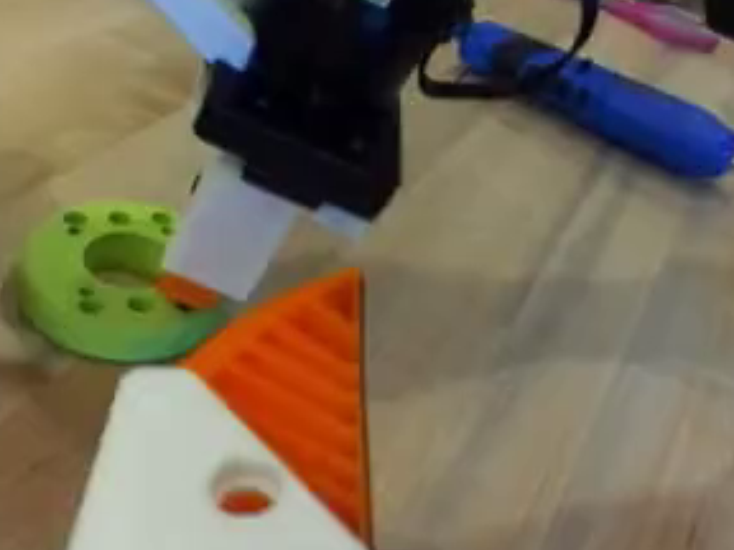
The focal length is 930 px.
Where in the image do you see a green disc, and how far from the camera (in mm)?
(110, 278), 402 mm

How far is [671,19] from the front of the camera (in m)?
0.869

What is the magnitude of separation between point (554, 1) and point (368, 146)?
0.633m

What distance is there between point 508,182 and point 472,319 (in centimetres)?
14.5

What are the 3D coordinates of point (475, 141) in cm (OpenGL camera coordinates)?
(7.1, 8.7, -60.3)

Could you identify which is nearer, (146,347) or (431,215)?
(146,347)

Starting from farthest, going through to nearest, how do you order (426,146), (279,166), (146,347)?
(426,146) > (146,347) > (279,166)

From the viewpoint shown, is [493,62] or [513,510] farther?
[493,62]

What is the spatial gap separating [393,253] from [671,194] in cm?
23.3

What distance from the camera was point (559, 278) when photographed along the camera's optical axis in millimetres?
502

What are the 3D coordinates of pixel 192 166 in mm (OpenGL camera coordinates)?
(-94, 58, -497)

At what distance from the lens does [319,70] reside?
11.09 inches

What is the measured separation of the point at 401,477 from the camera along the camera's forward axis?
36.5cm

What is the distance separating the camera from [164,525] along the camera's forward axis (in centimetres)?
9.9

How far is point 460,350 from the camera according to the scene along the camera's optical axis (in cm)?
43.5

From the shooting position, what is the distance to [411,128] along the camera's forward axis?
1.946ft

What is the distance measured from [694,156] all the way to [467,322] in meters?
0.249

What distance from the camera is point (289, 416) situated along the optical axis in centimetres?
12.1
